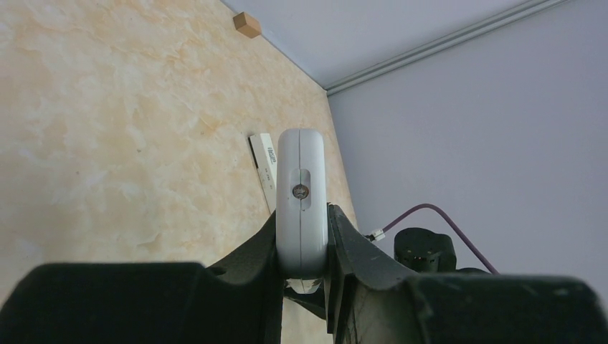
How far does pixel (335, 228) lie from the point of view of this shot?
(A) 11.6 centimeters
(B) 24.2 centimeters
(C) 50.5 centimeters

(A)

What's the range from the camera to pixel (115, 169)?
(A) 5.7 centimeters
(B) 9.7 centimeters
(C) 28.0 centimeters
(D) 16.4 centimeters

(C)

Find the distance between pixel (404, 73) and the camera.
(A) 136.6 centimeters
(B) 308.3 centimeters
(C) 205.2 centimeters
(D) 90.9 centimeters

(D)

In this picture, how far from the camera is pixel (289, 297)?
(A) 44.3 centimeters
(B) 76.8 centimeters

(A)

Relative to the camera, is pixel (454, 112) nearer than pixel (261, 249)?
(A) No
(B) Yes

(A)

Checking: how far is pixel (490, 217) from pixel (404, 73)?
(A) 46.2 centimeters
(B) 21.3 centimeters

(A)

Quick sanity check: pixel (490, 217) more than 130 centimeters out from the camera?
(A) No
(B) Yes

(A)

